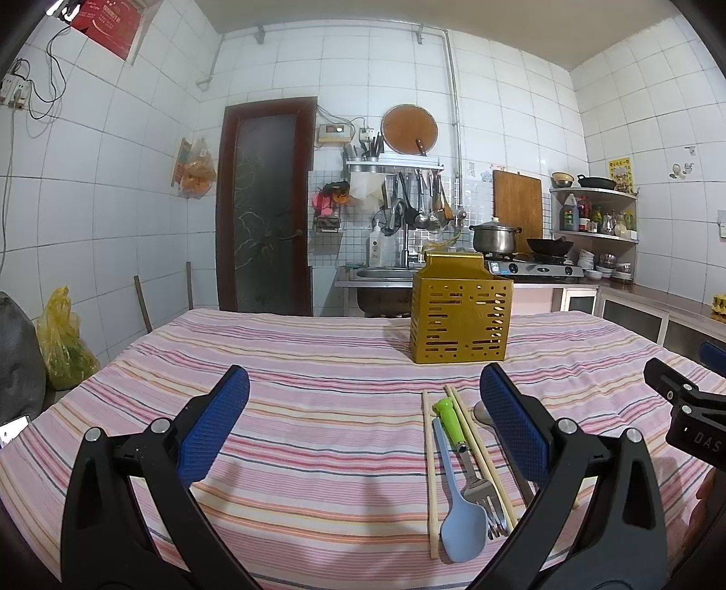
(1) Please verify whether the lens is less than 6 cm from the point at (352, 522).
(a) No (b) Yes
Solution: (a)
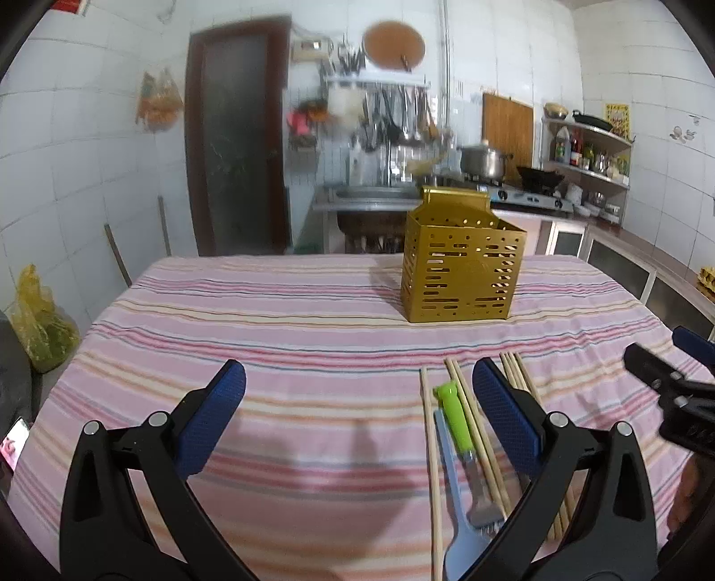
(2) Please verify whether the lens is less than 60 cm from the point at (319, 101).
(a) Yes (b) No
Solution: (b)
